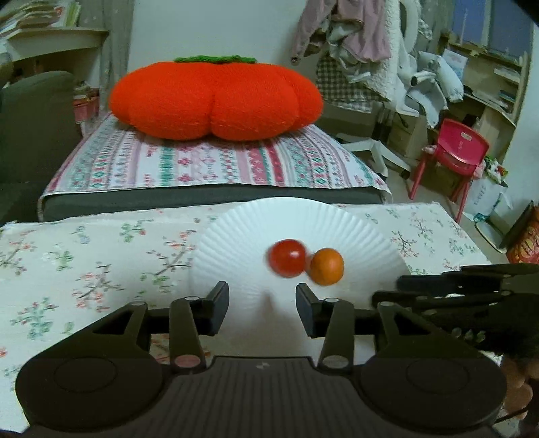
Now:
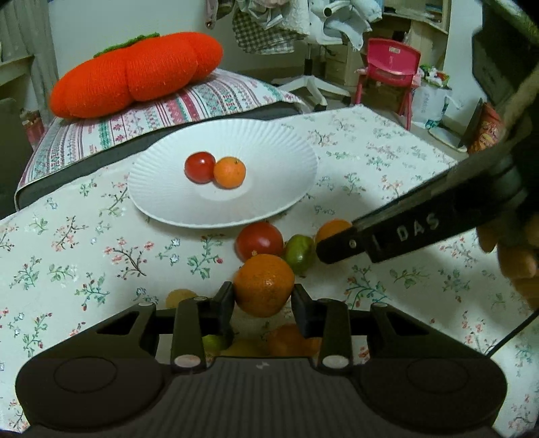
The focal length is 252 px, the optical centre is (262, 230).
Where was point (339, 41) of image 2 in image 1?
[416, 114]
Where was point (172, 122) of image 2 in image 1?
[252, 179]
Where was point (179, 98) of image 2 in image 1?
[263, 150]
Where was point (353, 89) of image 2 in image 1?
[412, 162]
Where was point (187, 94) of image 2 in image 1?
[273, 147]
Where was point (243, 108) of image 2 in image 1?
[332, 184]
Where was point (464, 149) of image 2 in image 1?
[504, 250]
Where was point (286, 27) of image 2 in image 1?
[370, 86]
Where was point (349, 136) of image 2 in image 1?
[429, 247]
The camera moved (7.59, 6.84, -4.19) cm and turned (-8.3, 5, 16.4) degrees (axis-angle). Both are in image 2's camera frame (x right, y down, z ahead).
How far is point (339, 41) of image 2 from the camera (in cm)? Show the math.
Match in image 1: (416, 114)
Lens distortion: too large to triangulate
Estimated depth ≈ 98.6 cm
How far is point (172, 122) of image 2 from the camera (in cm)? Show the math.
Match in image 1: (252, 179)
Lens distortion: too large to triangulate
Estimated depth ≈ 35.0 cm
